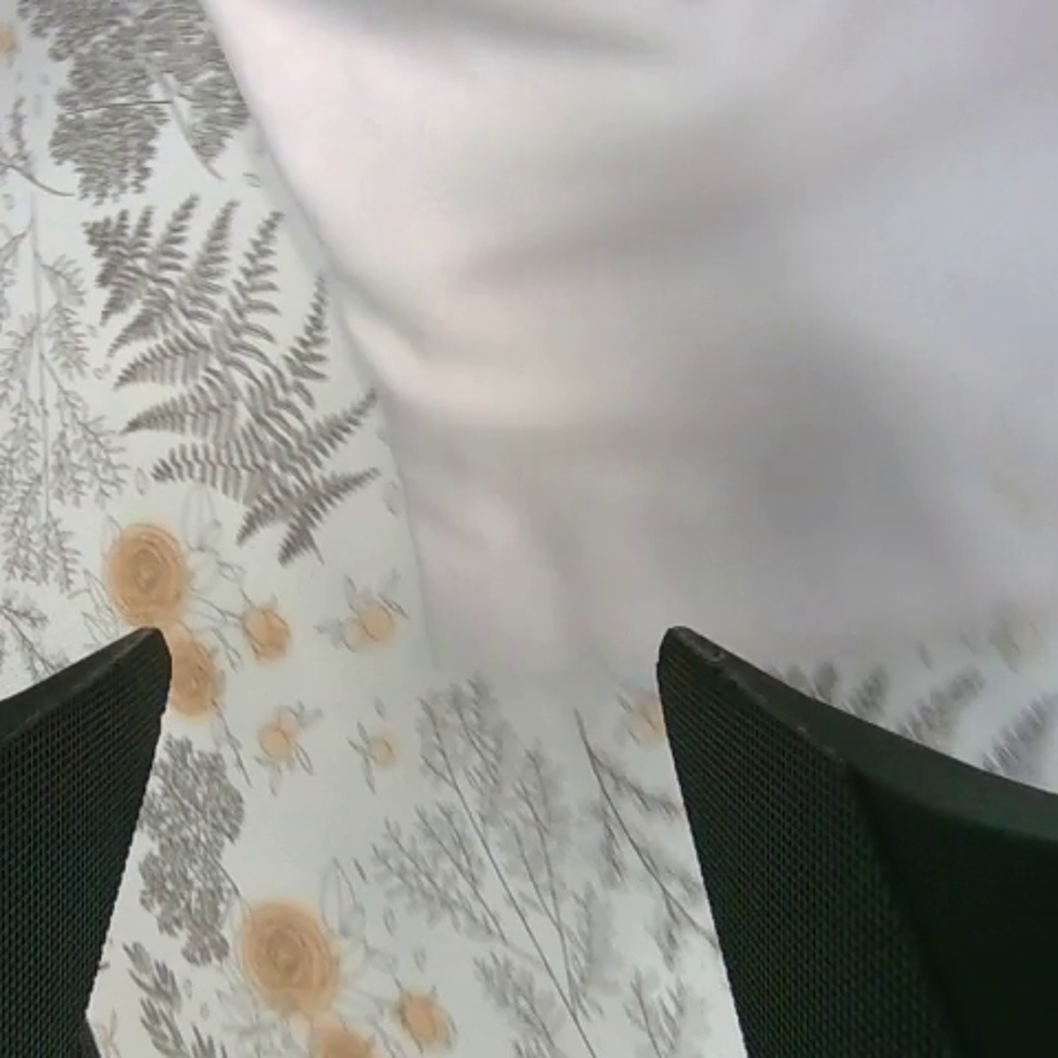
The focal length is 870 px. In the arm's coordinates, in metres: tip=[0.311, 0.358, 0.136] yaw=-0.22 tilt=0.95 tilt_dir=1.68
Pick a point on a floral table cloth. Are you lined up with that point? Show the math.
Floral table cloth: pixel (402, 858)
Where the gripper would land if it went straight down: (580, 604)
Gap right in the image ≈ -0.061 m
Gap up in the image ≈ -0.085 m
Image right, in the arm's axes = (cos(yaw), sin(yaw)) = (cos(-0.22), sin(-0.22)) = (0.976, -0.218)
Image up, in the arm's axes = (-sin(yaw), cos(yaw)) = (0.218, 0.976)
Move = gap right · image right + gap up · image up = -0.061 · (0.976, -0.218) + (-0.085) · (0.218, 0.976) = (-0.078, -0.070) m
New position = tip + move = (0.311, 0.358) + (-0.078, -0.070) = (0.233, 0.288) m
Length of the move = √((-0.078)² + (-0.070)²) = 0.105 m
Lined up (within 0.02 m)? 0.105 ≥ 0.02, so no
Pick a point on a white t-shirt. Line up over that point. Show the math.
White t-shirt: pixel (730, 296)
Where the gripper would land if it went straight down: (580, 604)
Gap right in the image ≈ 0.042 m
Gap up in the image ≈ 0.085 m
Image right, in the arm's axes = (cos(yaw), sin(yaw)) = (cos(-0.22), sin(-0.22)) = (0.976, -0.218)
Image up, in the arm's axes = (-sin(yaw), cos(yaw)) = (0.218, 0.976)
Move = gap right · image right + gap up · image up = 0.042 · (0.976, -0.218) + 0.085 · (0.218, 0.976) = (0.060, 0.074) m
New position = tip + move = (0.311, 0.358) + (0.060, 0.074) = (0.371, 0.432) m
Length of the move = √(0.060² + 0.074²) = 0.095 m
Lined up before the move (within 0.02 m)? 0.095 ≥ 0.02, so no
